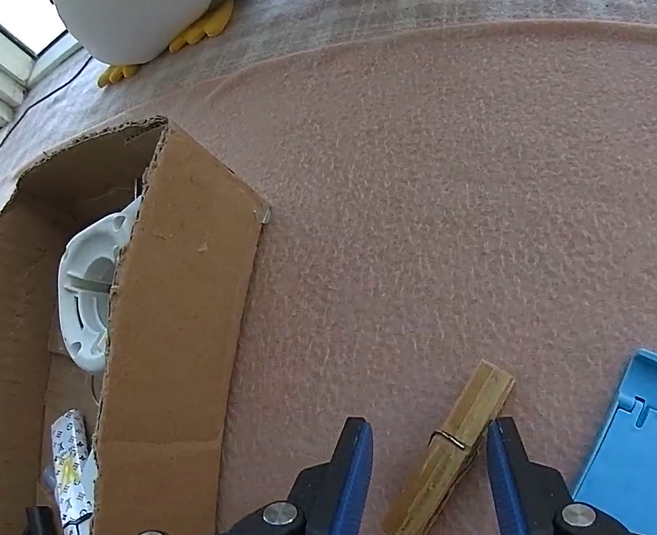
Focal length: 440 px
what depth is the spot at [261, 22] at
(a) 9.9 cm (b) 16.2 cm (c) 26.5 cm
-> (c)
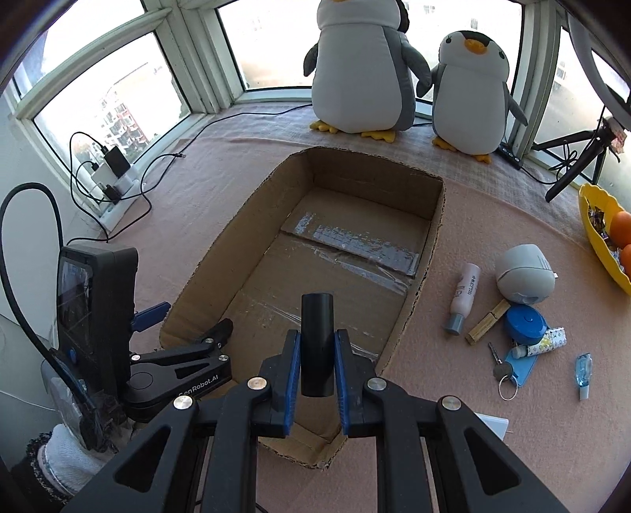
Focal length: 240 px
what depth is the spot at [205, 377] at
(a) 4.0 cm (b) 7.5 cm (c) 14.1 cm
-> (c)
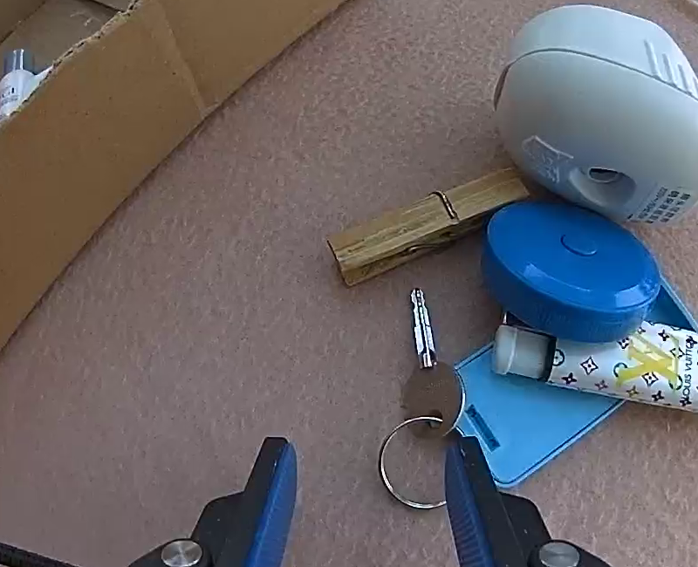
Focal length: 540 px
what depth is the spot at [502, 542] at
(a) 7.4 cm (b) 13.0 cm (c) 22.6 cm
-> (a)
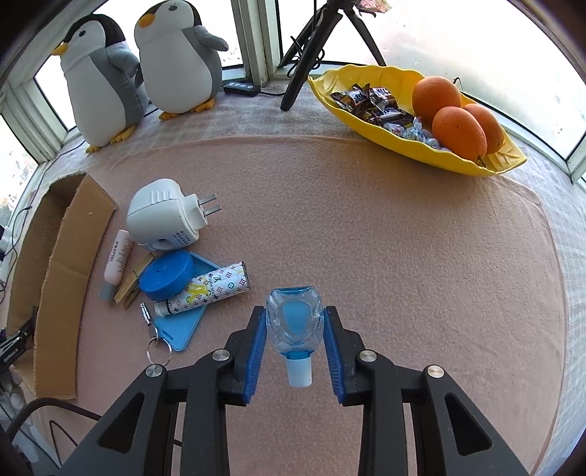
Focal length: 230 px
what depth is the spot at [366, 238] at
(a) 18.2 cm (b) 38.3 cm (c) 8.7 cm
-> (a)
